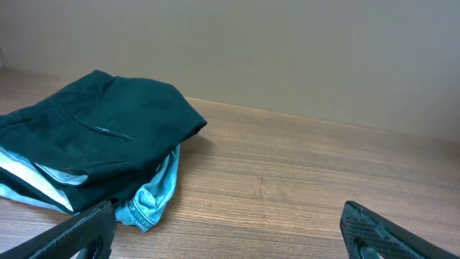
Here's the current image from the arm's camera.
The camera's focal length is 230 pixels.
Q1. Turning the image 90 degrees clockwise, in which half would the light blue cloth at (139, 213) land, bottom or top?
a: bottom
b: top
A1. b

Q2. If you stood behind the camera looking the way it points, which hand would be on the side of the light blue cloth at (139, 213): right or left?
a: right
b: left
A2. b

